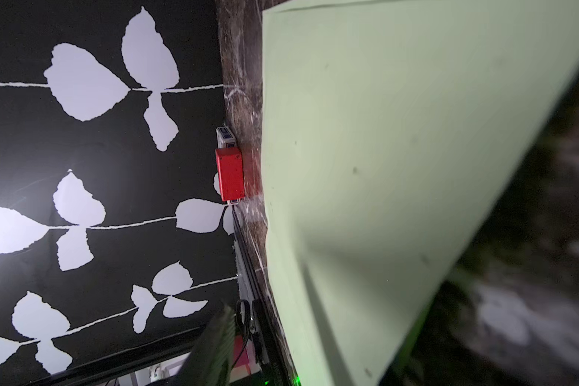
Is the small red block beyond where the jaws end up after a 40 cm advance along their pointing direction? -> No
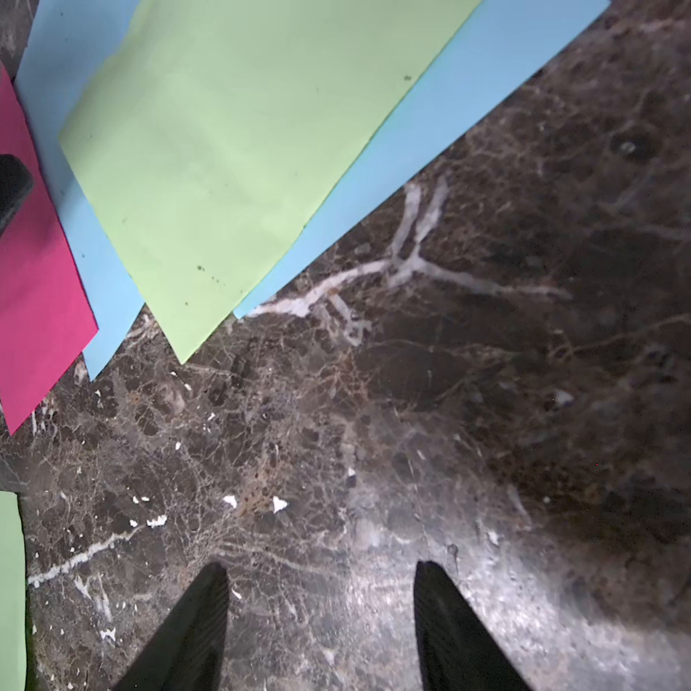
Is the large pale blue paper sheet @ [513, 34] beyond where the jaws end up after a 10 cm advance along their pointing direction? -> No
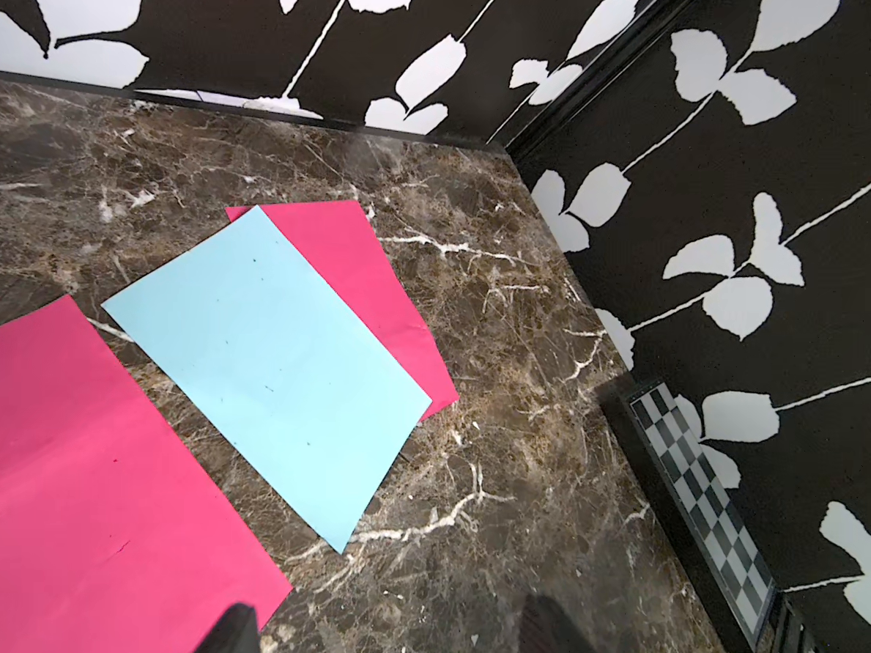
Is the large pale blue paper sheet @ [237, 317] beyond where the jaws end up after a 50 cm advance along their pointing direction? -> No
